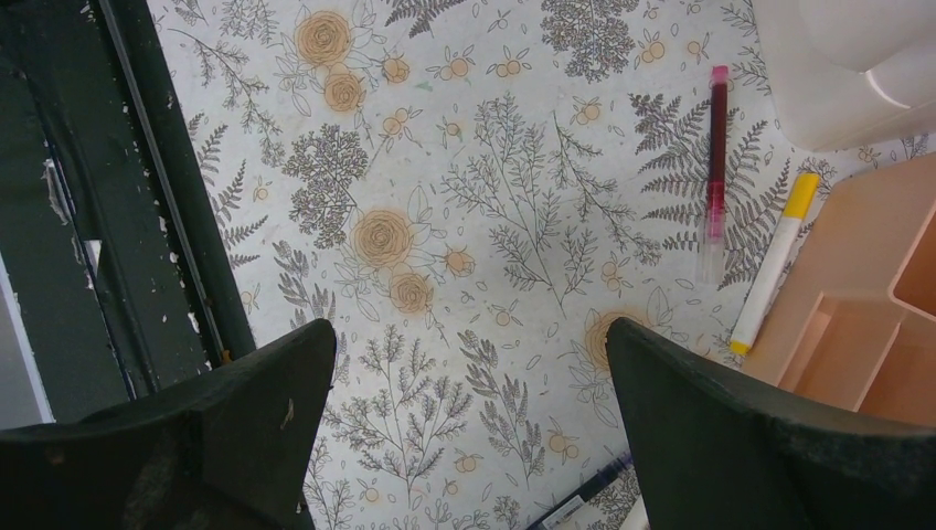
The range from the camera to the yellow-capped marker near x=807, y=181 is 0.299 meters.
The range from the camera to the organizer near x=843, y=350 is 0.263 meters.
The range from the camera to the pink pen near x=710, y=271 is 0.308 meters.
